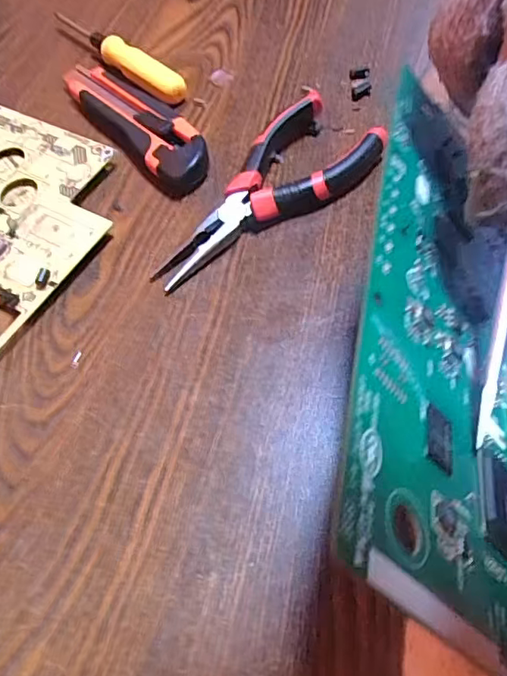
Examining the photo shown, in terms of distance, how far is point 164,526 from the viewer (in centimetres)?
23.9

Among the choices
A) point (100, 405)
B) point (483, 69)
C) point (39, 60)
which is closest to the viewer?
point (483, 69)

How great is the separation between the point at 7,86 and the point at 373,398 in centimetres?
42.8

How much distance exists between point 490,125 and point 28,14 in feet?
1.568

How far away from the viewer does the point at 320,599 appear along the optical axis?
219 millimetres

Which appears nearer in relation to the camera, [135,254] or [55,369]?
[55,369]

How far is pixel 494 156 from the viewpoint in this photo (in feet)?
0.405

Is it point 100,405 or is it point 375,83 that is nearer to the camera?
point 100,405

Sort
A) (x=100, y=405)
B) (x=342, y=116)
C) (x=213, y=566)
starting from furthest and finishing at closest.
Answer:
(x=342, y=116) > (x=100, y=405) > (x=213, y=566)

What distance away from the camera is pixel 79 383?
279 millimetres

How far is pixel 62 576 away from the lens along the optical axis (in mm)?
232

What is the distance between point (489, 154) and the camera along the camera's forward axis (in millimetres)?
124

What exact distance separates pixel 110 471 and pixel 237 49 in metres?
0.330

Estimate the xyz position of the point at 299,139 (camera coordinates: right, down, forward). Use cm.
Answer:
(3.0, -12.8, 35.4)

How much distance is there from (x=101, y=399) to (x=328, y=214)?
16.5cm

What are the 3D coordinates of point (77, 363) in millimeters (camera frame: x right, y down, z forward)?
(-90, 13, 284)

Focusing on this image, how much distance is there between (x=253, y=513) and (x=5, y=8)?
19.21 inches

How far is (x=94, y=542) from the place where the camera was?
0.238m

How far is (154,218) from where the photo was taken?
0.333m

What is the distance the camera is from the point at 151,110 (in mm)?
364

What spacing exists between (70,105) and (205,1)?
153 millimetres

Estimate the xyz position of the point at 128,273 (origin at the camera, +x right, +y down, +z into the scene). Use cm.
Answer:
(-7.1, -3.7, 31.4)

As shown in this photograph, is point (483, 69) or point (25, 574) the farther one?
point (25, 574)
